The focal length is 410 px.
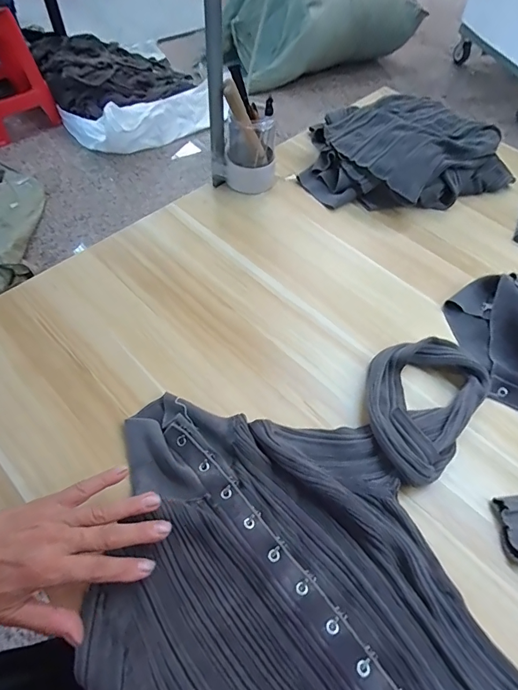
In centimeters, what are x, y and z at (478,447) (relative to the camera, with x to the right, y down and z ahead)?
(23.7, 11.1, 43.9)

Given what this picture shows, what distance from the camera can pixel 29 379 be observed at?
0.490 metres

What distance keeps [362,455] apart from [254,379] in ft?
0.486

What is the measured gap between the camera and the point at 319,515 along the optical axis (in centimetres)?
39.5

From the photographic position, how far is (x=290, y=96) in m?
2.319

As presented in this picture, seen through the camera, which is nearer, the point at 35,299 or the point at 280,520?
the point at 280,520

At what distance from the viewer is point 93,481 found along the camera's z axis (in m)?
0.366

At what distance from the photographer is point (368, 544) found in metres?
0.375

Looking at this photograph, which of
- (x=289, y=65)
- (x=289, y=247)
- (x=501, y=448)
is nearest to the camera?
(x=501, y=448)

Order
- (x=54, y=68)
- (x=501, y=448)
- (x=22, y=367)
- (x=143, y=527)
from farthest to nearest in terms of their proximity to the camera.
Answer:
(x=54, y=68) > (x=22, y=367) > (x=501, y=448) > (x=143, y=527)

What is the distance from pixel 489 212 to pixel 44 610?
79.5 cm

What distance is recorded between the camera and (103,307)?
1.668 feet

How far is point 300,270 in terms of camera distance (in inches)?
23.97

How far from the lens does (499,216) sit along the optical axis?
2.251 feet

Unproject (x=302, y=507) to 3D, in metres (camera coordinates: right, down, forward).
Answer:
(0.043, 0.160, 0.400)

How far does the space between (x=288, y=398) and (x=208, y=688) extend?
0.267 meters

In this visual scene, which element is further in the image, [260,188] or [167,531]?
[260,188]

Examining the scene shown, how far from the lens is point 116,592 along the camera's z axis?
35.0 centimetres

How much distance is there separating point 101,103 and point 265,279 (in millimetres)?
1850

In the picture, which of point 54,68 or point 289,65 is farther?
point 289,65

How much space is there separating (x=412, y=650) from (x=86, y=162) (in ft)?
6.748

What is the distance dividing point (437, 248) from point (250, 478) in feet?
1.458

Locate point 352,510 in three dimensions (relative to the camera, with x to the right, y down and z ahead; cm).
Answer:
(8.8, 15.6, 38.2)
